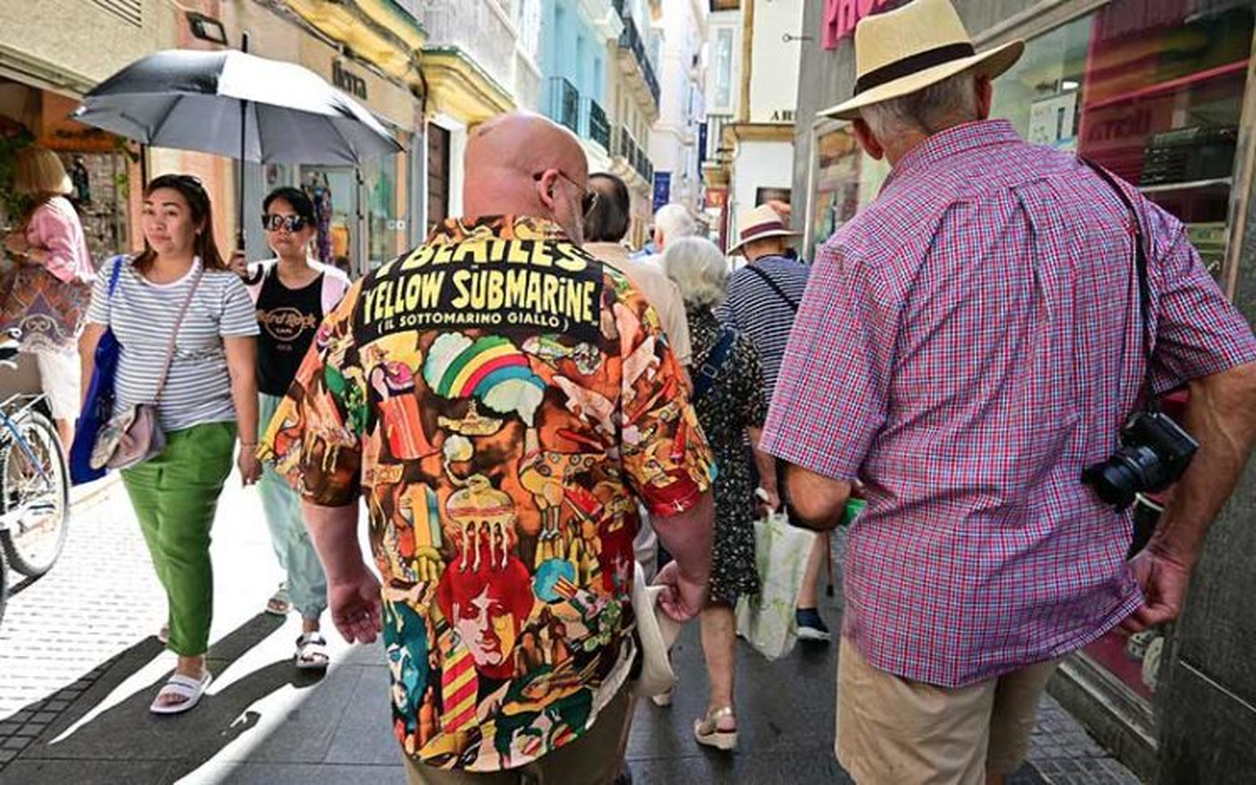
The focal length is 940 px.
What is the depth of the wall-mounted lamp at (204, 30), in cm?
769.9
